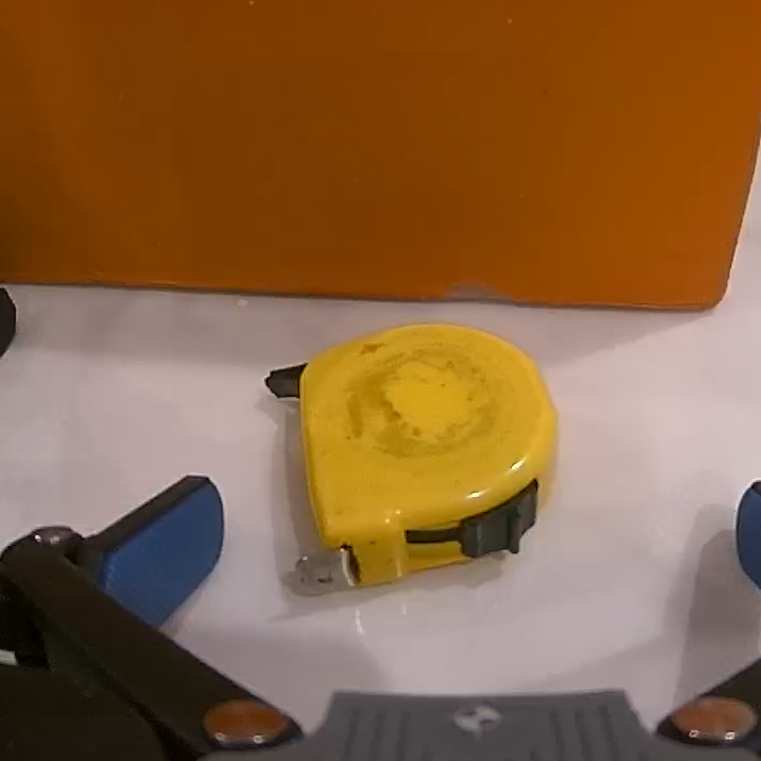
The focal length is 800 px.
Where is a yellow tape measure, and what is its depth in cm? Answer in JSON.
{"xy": [428, 427], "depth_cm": 14.7}
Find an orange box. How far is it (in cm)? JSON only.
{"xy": [345, 47], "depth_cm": 16.2}
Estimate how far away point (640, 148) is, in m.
0.176
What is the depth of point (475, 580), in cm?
14.3
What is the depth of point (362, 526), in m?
0.130
